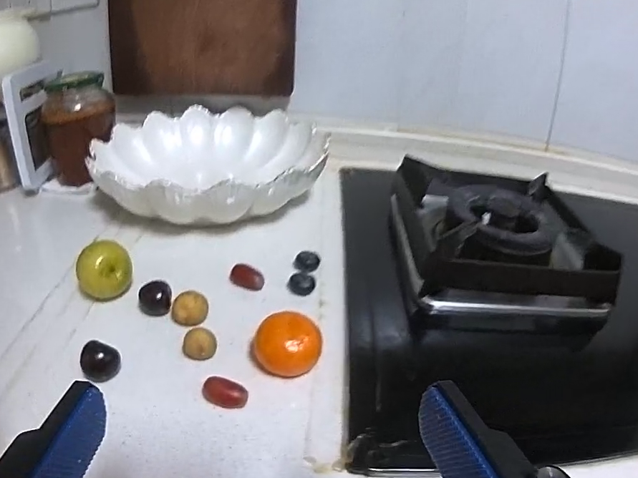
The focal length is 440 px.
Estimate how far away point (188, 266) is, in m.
0.397
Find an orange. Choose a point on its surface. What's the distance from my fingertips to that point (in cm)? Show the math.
Where the fingertips would meet: pixel (266, 380), depth ≈ 12.9 cm
Orange: pixel (286, 343), depth ≈ 27.3 cm
Ahead = object depth - fingertip depth = 27.3 - 12.9 = 14.4 cm
Right of the fingertips ≈ 1.3 cm
Down from the fingertips ≈ 1.6 cm
Straight-line distance = sqrt(ahead^2 + right^2 + down^2) = sqrt(14.4^2 + 1.3^2 + 1.6^2) = 14.5 cm
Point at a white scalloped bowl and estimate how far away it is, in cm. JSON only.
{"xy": [194, 168], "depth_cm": 57.1}
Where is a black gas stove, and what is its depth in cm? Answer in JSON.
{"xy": [596, 327], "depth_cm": 30.5}
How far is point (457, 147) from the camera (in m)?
0.588
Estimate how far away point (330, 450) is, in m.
0.238
